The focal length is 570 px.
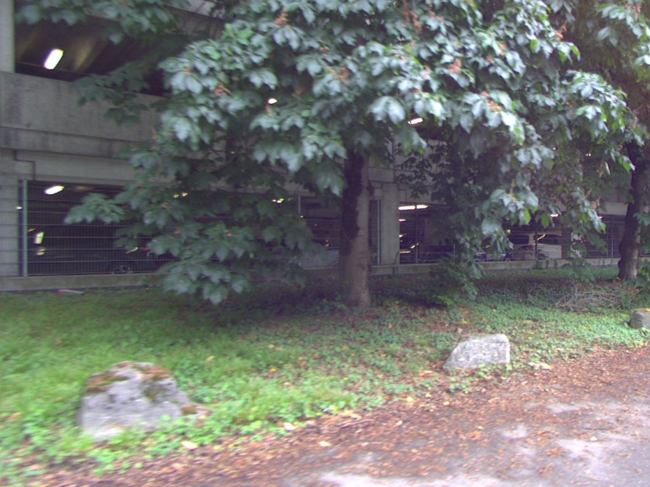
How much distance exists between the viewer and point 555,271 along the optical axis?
15.4 metres

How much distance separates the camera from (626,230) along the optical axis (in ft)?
40.8

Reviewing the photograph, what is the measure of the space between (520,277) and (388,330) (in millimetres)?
7715

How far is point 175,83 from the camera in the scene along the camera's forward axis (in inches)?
171

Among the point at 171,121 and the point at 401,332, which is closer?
the point at 171,121

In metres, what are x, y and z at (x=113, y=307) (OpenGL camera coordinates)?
(-2.75, -0.82, -8.11)

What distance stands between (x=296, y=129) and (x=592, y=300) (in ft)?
25.1

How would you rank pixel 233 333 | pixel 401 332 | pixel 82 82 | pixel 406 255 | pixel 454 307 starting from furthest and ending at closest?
pixel 406 255 → pixel 454 307 → pixel 401 332 → pixel 233 333 → pixel 82 82

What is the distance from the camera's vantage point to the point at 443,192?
7062mm

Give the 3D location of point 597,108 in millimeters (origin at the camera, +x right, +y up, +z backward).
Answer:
(2134, 1022, -4245)

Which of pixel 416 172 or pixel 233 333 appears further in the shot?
pixel 416 172

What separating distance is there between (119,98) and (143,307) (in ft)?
9.43

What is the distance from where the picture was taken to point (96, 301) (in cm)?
847

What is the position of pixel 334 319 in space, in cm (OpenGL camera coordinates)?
(14, -92, -720)

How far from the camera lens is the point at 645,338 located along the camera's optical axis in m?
7.09

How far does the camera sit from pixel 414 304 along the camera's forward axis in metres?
8.54

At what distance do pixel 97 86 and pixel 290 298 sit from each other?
3.91 metres

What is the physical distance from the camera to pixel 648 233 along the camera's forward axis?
32.5 ft

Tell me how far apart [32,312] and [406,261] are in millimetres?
8803

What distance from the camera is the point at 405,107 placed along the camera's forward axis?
153 inches

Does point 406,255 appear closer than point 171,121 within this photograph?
No

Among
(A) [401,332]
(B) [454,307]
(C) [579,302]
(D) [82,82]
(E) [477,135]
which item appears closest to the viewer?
(E) [477,135]

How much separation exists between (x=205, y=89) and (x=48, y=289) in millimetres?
6844
